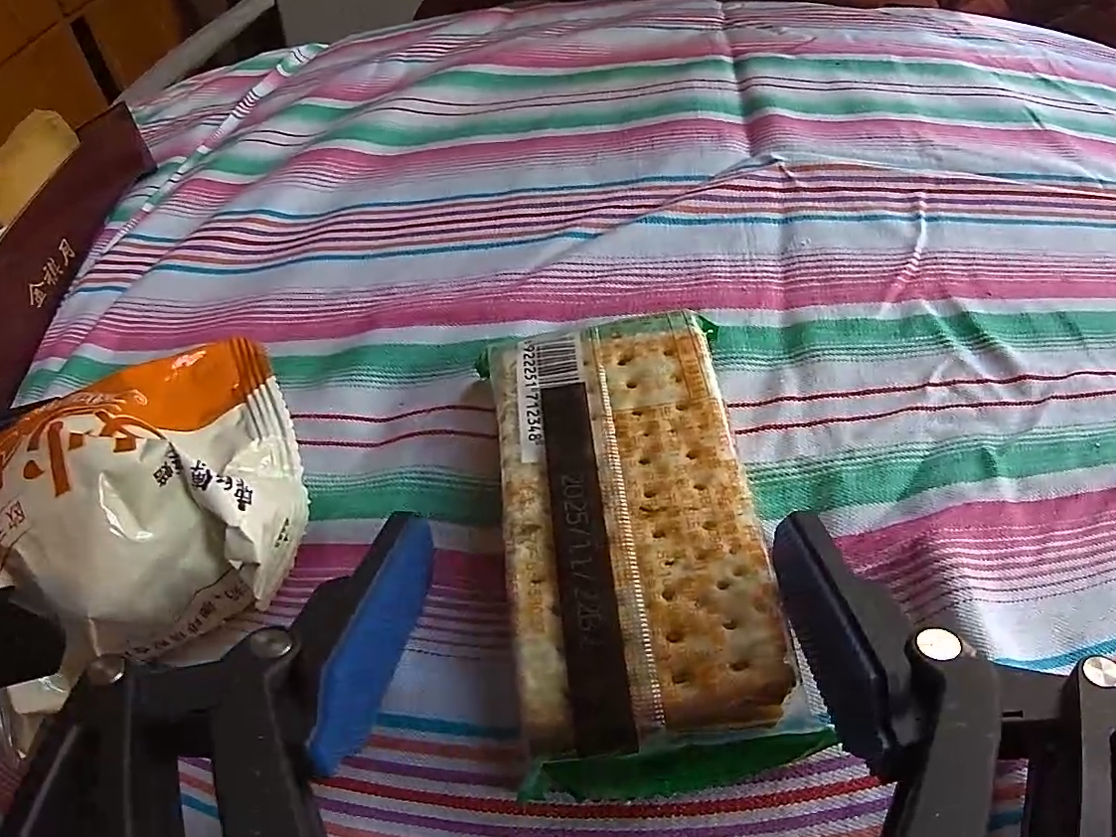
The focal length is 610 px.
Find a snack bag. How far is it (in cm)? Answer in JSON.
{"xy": [655, 665], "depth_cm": 9.2}
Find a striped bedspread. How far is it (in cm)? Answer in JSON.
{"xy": [1047, 310], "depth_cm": 15.2}
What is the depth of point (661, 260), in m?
0.183
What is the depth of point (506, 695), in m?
0.105
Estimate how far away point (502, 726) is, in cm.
10.0
